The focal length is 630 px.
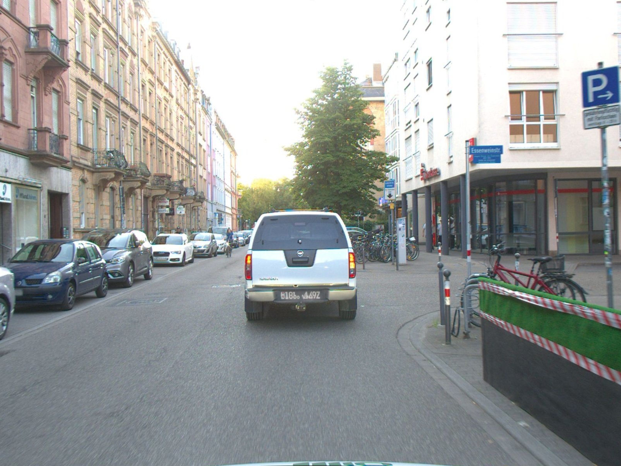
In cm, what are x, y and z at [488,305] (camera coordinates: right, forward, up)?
(179, 633, -69)

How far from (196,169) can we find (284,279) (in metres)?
59.7

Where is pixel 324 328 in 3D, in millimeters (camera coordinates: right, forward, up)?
(216, 9721, -1408)

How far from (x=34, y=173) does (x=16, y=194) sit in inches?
70.6

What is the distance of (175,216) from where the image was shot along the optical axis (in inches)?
2103

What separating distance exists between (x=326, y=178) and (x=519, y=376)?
37923 mm

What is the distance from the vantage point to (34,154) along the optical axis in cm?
2248

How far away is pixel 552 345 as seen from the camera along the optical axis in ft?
16.1

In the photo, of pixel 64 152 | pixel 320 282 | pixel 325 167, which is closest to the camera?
pixel 320 282

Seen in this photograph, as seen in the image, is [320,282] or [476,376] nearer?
[476,376]

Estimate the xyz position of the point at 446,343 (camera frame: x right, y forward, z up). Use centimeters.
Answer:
(178, 820, -138)

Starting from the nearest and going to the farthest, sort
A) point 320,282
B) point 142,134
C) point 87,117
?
1. point 320,282
2. point 87,117
3. point 142,134

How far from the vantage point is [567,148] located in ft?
74.2

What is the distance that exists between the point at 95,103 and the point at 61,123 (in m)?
4.98

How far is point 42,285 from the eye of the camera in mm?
12636

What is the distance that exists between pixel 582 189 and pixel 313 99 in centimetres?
2309

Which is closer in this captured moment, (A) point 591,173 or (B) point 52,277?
(B) point 52,277

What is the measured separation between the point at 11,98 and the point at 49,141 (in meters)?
1.90

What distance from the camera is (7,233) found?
21.1 meters

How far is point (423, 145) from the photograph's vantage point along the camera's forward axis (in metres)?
31.6

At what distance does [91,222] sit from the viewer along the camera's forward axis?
97.9ft

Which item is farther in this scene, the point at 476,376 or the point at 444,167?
the point at 444,167

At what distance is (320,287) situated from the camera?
373 inches
